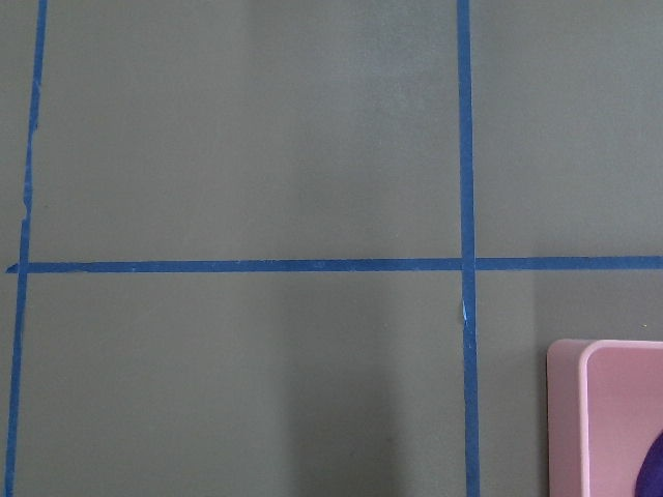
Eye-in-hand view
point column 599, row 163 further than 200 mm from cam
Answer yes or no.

Yes.

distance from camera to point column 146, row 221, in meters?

0.432 m.

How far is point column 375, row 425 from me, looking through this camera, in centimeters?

38.4 cm.

